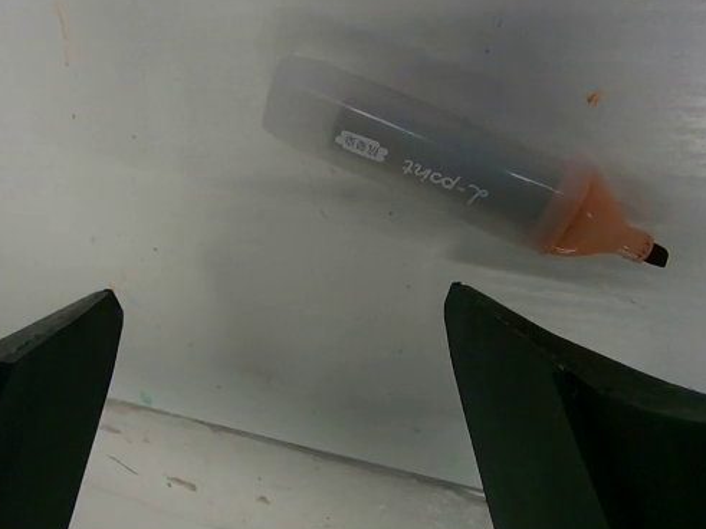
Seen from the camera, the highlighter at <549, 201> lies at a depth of 143mm.
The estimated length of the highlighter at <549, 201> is 105mm.
